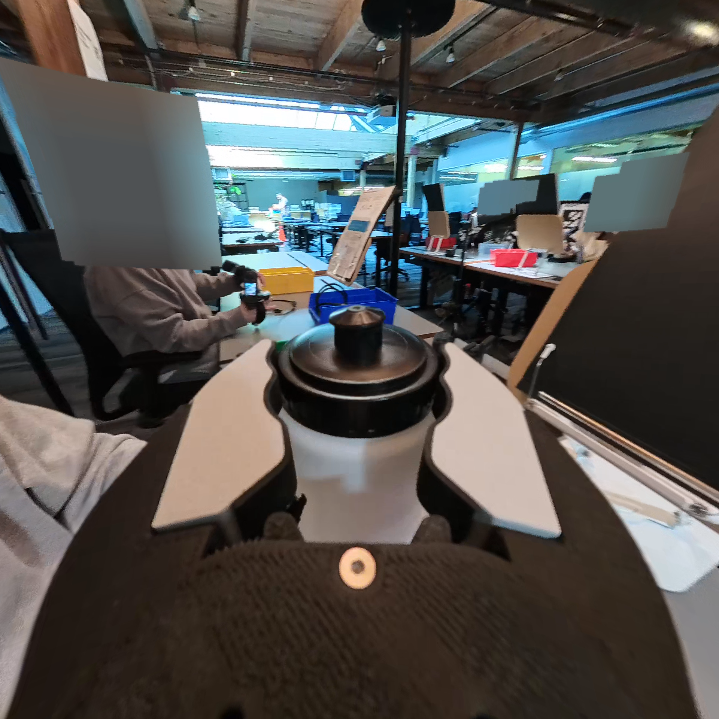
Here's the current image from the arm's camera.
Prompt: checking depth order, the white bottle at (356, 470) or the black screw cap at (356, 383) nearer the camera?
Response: The black screw cap.

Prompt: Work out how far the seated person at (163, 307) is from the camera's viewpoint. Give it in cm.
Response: 93.2 centimeters.

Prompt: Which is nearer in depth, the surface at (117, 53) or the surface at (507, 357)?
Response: The surface at (507, 357).

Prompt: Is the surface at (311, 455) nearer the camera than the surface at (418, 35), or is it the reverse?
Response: The surface at (311, 455).

